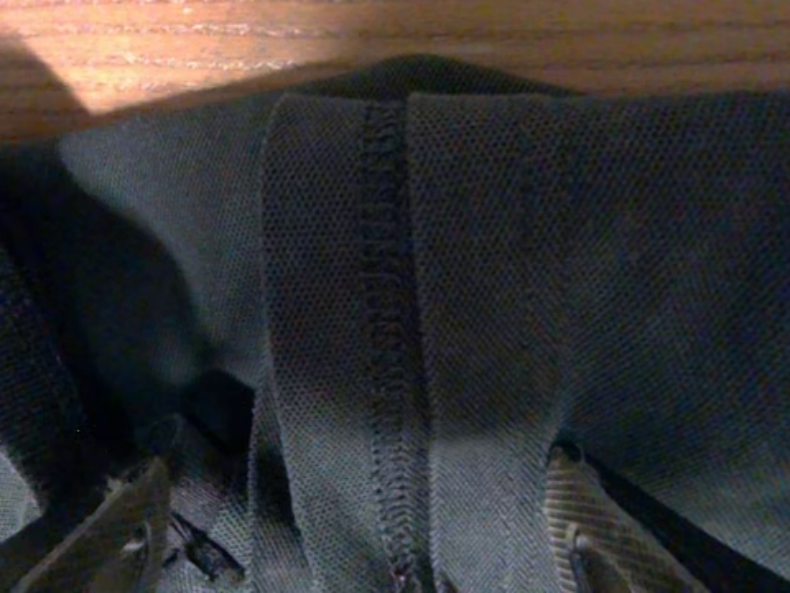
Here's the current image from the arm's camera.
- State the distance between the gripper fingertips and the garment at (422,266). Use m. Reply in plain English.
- The separation between the fingertips and the garment at (422,266) measures 0.042m.
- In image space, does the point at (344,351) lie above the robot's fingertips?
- Yes.
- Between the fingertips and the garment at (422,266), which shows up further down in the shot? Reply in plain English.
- The fingertips are further down in the shot.
